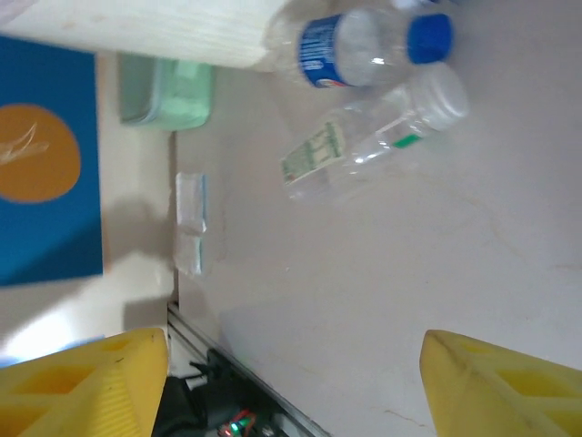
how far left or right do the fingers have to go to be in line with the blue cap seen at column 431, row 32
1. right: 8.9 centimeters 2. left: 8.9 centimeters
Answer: 1
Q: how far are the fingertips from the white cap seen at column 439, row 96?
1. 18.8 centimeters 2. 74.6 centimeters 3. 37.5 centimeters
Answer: 1
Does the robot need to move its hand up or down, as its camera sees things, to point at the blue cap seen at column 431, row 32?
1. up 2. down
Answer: 1
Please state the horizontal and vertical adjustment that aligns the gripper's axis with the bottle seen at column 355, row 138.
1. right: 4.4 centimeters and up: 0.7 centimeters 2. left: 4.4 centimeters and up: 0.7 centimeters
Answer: 1
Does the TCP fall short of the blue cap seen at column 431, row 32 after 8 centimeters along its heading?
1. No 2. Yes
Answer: 2
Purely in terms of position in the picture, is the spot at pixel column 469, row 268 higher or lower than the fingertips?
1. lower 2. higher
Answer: 2
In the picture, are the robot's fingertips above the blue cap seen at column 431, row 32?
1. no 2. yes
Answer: 1
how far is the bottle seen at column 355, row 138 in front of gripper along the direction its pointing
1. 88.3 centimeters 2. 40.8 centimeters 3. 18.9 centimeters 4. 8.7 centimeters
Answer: 3
